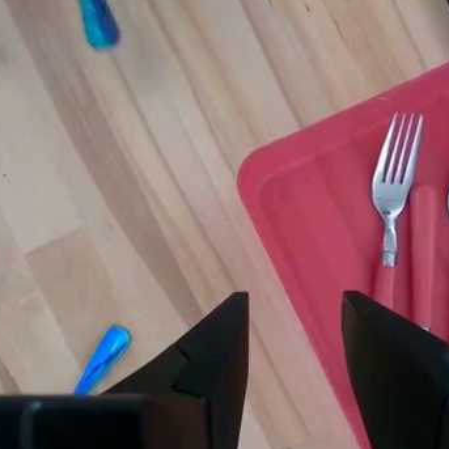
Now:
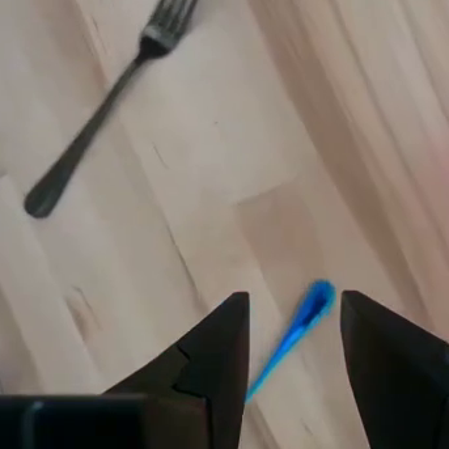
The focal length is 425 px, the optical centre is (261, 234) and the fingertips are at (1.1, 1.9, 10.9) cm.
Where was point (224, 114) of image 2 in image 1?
[10, 165]
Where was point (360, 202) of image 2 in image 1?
[148, 246]
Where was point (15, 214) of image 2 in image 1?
out of view
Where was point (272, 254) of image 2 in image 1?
[65, 302]
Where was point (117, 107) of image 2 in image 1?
out of view
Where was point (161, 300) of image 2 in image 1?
out of view
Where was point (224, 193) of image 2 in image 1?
[14, 243]
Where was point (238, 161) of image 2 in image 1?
[27, 211]
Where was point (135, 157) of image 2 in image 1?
out of view
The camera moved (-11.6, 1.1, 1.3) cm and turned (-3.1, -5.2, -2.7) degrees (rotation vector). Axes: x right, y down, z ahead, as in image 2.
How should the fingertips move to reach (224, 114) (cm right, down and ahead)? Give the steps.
Same point in image 1: (10, 165)
Lens distortion: small
With the camera's turn undone = (10, 165) rotated by (3.1, 5.2, 2.7) degrees = (61, 135)
Shift in x = 61 - 224 = -163 px
Pixels from centre = 61 - 261 = -200 px
Depth = (focal length · move right - pixels from centre · move ahead) / shift = (425 · (-11.6) - (-200) · 1.3) / (-163) = (-4930 - (-260)) / (-163) = -4670 / (-163) = 28.7 cm
Right of the camera = (x - centre x) · depth / focal length = (224 - 261) · 28.7 / 425 = -2.5 cm
Down from the camera = (y - centre y) · depth / focal length = (114 - 234) · 28.7 / 425 = -8.1 cm
From the fingertips = (right, down, depth) - fingertips = (-2.5, -8.1, 28.7) - (1.1, 1.9, 10.9) = (-3.6, -10.0, 17.8) cm
Is that point where the fingertips would close? no
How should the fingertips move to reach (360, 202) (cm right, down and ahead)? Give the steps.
Same point in image 1: (148, 246)
Lens distortion: small
With the camera's turn undone = (148, 246) rotated by (3.1, 5.2, 2.7) degrees = (189, 219)
Shift in x = 189 - 360 = -171 px
Pixels from centre = 189 - 261 = -72 px
Depth = (focal length · move right - pixels from centre · move ahead) / shift = (425 · (-11.6) - (-72) · 1.3) / (-171) = (-4930 - (-93.6)) / (-171) = -4836.4 / (-171) = 28.3 cm
Right of the camera = (x - centre x) · depth / focal length = (360 - 261) · 28.3 / 425 = 6.6 cm
Down from the camera = (y - centre y) · depth / focal length = (202 - 234) · 28.3 / 425 = -2.1 cm
From the fingertips = (right, down, depth) - fingertips = (6.6, -2.1, 28.3) - (1.1, 1.9, 10.9) = (5.5, -4.0, 17.4) cm
Is that point where the fingertips would close? no
